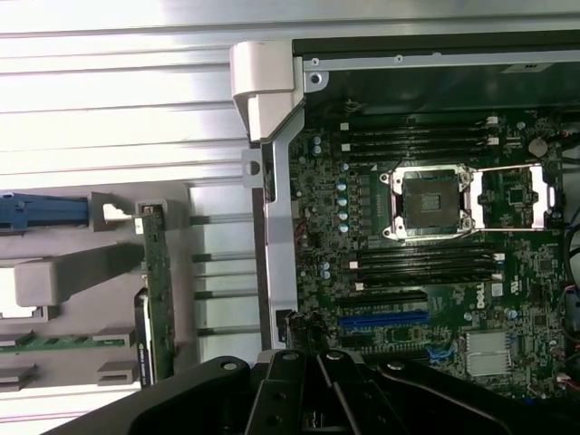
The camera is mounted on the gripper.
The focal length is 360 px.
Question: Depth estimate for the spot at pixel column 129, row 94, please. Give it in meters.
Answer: ~0.369 m.

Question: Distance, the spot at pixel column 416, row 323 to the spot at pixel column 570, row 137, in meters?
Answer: ~0.257 m.

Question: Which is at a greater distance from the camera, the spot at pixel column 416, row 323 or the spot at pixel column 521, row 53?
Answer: The spot at pixel column 416, row 323.

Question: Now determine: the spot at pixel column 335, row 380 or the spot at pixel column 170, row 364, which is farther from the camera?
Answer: The spot at pixel column 170, row 364.

